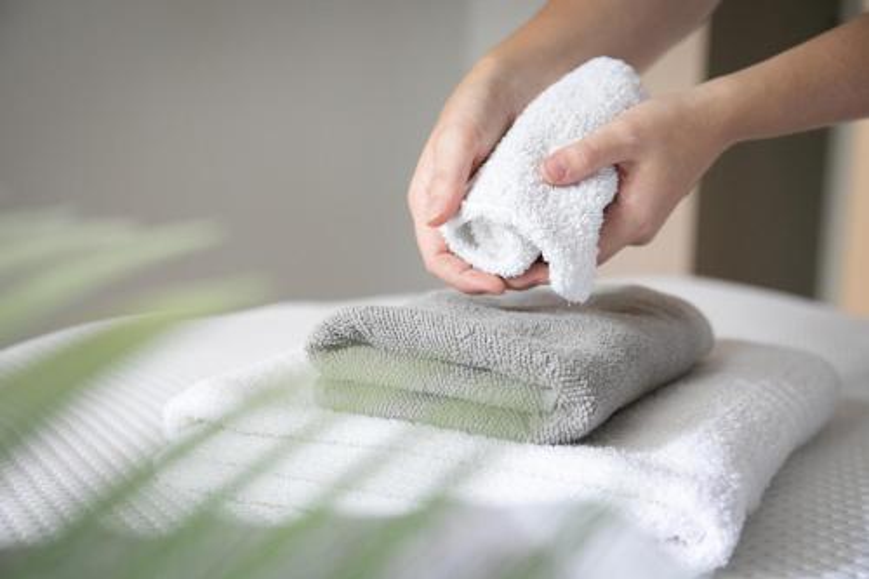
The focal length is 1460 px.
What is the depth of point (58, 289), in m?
0.495
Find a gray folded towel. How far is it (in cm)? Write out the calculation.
Position in the image: (506, 359)
Opposite edges: (318, 369), (711, 345)
Size in pixels = sqrt((711 - 318)^2 + (369 - 345)^2) = 394 px
Real size ≈ 24.5 cm
Distance = focal length * real size / size in pixels = 1460 * 24.5 / 394 = 90.8 cm
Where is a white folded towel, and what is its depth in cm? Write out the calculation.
Position in the image: (612, 466)
Opposite edges: (159, 482), (826, 419)
Size in pixels = sqrt((826 - 159)^2 + (482 - 419)^2) = 670 px
Real size ≈ 39.2 cm
Distance = focal length * real size / size in pixels = 1460 * 39.2 / 670 = 85.4 cm
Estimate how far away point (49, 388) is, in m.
0.486
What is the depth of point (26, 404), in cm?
48.6
